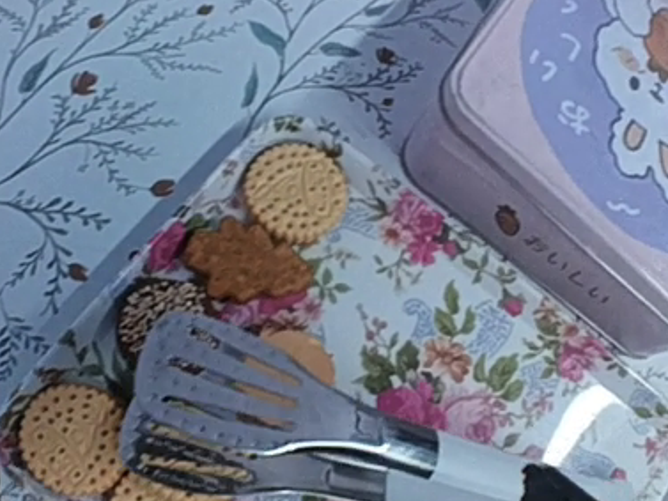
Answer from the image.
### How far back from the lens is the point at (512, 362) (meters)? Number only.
0.280

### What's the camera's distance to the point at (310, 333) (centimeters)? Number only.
26.6

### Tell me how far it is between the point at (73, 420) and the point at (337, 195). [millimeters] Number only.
153

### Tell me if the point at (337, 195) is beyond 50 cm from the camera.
No

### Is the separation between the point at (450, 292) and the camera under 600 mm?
Yes

